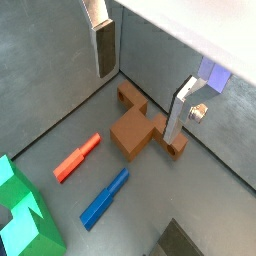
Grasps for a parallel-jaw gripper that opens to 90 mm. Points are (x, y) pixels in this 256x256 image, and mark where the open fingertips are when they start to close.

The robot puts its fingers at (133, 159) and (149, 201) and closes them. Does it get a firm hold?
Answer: No

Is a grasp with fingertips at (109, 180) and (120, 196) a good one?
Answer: Yes

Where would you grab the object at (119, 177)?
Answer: [[99, 186], [115, 210]]

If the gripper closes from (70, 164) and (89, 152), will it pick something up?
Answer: No

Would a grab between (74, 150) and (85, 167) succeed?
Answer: Yes

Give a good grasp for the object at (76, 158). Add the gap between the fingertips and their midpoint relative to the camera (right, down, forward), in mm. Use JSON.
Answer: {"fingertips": [[79, 140], [81, 177]], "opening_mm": 64, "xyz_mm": [-89, 43, 313]}

